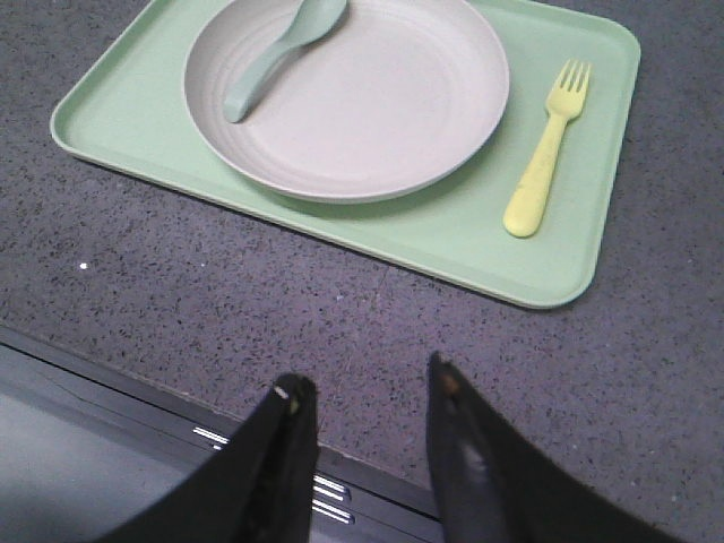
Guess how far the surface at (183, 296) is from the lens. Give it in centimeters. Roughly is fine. about 34cm
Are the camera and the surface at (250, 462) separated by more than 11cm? no
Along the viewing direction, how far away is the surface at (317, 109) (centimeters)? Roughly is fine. about 40cm
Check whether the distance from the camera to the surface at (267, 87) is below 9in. no
